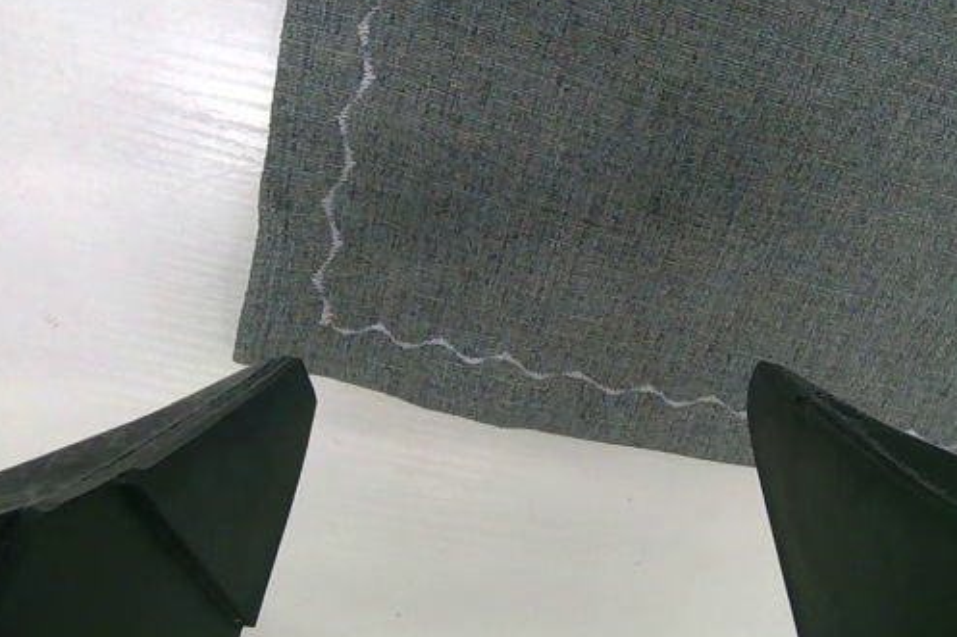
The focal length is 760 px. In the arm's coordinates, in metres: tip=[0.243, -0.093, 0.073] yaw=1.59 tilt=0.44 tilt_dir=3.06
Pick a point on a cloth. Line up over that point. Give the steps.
Cloth: at (653, 104)
Going straight down, the gripper lands at: (525, 242)
Offset right in the image: about 0.034 m
Offset up in the image: about 0.038 m
Image right, in the arm's axes = (cos(yaw), sin(yaw)) = (cos(1.59), sin(1.59)) = (-0.019, 1.000)
Image up, in the arm's axes = (-sin(yaw), cos(yaw)) = (-1.000, -0.019)
Move = offset right * image right + offset up * image up = 0.034 * (-0.019, 1.000) + 0.038 * (-1.000, -0.019) = (-0.039, 0.033) m
New position = tip + move = (0.243, -0.093) + (-0.039, 0.033) = (0.204, -0.060) m
Length of the move = sqrt((-0.039)^2 + 0.033^2) = 0.051 m
Lined up already (within 0.02 m)? 0.051 >= 0.02, so no
